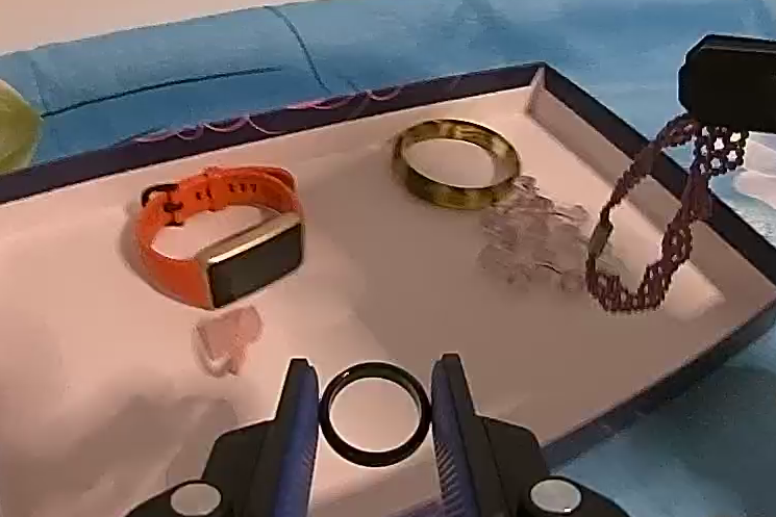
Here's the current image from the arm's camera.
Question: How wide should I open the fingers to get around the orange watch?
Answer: 61 mm.

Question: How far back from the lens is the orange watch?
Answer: 224 mm.

